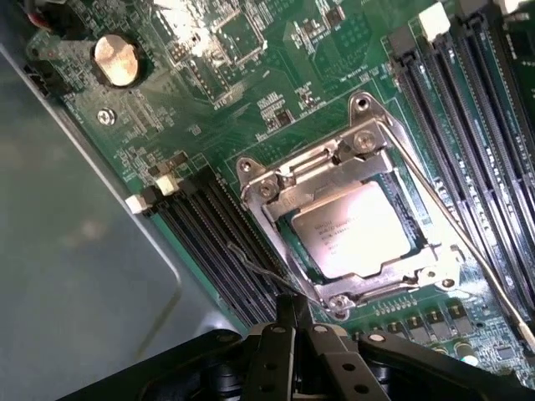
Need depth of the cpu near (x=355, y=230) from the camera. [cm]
14.6cm.
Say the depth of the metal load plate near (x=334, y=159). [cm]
13.8cm.
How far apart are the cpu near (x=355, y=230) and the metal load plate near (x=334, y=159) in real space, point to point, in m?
0.033m.
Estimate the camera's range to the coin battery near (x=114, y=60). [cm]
13.7cm.
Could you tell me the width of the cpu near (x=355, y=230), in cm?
4.3cm.
